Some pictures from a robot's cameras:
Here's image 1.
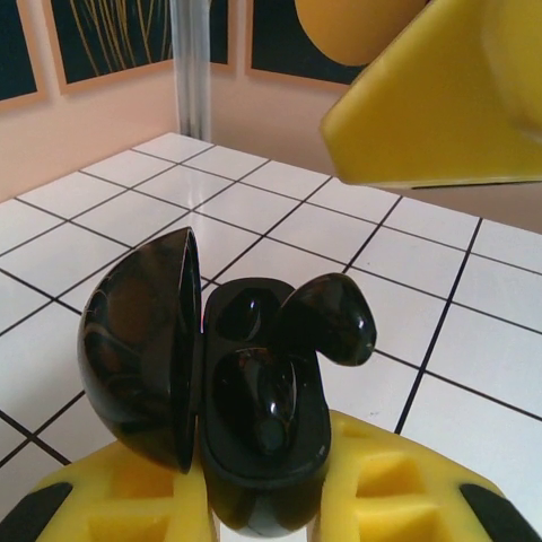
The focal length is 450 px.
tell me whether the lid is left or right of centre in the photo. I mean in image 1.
left
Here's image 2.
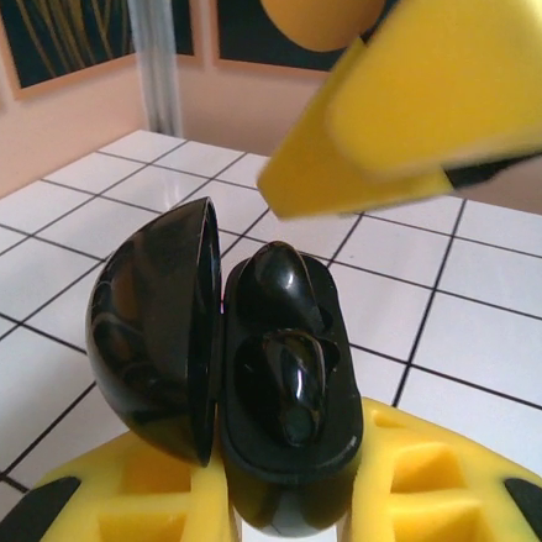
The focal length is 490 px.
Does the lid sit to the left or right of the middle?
left
